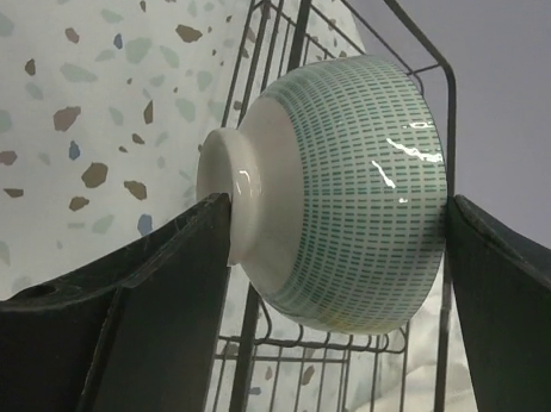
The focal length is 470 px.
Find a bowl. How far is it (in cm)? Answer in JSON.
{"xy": [329, 168], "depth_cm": 14.0}
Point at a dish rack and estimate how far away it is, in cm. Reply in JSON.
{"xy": [285, 22], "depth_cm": 48.3}
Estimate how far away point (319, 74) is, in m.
0.155
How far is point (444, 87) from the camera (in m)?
0.607
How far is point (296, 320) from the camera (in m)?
0.156
